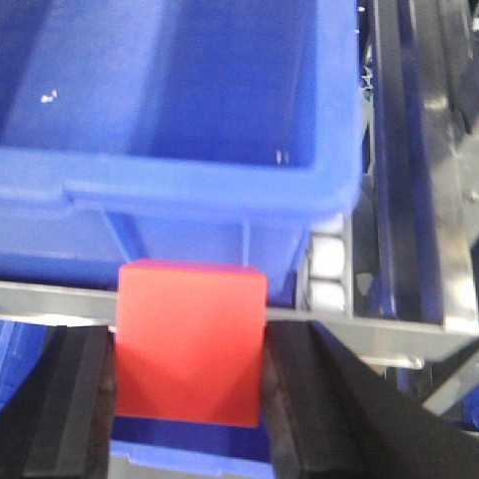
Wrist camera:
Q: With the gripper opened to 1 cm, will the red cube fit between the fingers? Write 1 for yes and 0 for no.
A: 0
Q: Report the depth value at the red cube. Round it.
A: Approx. 11 cm
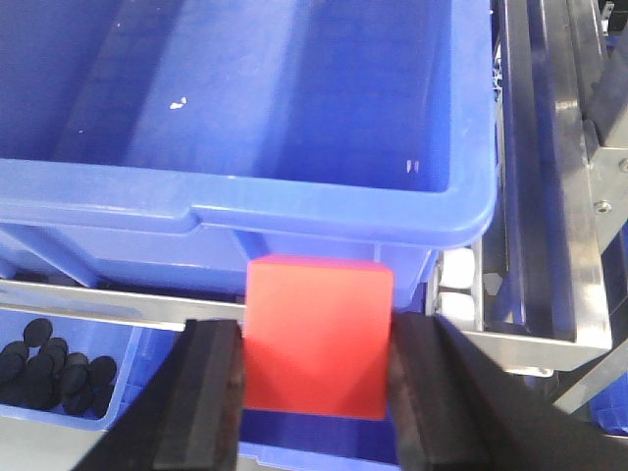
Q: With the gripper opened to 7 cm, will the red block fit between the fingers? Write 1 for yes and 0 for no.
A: 1
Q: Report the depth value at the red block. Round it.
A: Approx. 11 cm
